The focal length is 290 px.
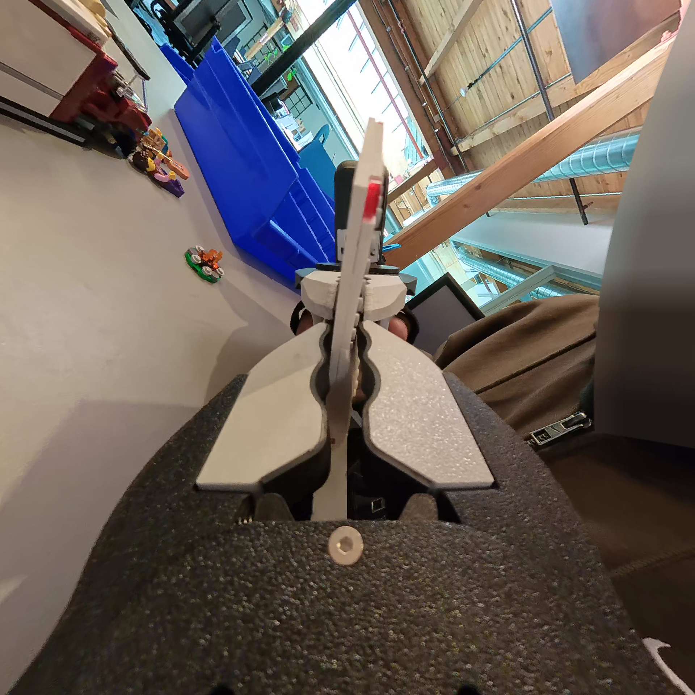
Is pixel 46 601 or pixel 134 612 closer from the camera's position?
pixel 134 612

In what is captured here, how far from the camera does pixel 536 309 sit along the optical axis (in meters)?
0.32

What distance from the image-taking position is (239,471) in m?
0.07

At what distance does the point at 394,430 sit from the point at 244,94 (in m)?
0.43

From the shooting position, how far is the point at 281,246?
342 millimetres

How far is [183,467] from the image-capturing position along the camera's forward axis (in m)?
0.07

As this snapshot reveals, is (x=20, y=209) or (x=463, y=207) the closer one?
(x=20, y=209)

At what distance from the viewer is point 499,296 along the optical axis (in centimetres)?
322.1

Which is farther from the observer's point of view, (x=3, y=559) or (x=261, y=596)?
(x=3, y=559)

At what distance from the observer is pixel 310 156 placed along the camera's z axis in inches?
35.20

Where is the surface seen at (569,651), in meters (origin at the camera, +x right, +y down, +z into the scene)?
(0.030, 0.041, 0.039)

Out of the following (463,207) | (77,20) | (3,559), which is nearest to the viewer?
(3,559)

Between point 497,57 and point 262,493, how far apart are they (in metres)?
5.09

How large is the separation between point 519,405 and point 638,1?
2.58m

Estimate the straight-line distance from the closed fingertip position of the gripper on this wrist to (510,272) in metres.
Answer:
4.73

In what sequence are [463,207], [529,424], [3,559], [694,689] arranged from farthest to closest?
[463,207], [529,424], [694,689], [3,559]

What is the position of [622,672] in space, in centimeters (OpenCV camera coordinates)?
(3.7, 4.4, 4.0)

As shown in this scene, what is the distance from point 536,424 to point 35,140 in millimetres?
380

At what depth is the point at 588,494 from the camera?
181mm

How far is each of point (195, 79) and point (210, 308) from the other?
380 millimetres

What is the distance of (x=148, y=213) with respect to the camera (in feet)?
0.73

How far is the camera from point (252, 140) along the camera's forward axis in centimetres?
32.6

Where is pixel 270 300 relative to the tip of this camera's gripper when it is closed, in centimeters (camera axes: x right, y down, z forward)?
(-8.7, -4.4, 18.7)

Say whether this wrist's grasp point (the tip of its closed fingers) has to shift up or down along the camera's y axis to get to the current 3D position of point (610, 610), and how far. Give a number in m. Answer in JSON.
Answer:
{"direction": "down", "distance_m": 0.051}

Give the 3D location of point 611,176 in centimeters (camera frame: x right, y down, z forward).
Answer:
(261.6, -169.7, 289.3)

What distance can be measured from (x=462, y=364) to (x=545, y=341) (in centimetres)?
8.0

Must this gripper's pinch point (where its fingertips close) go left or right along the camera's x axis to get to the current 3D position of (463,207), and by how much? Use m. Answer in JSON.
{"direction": "right", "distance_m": 0.668}
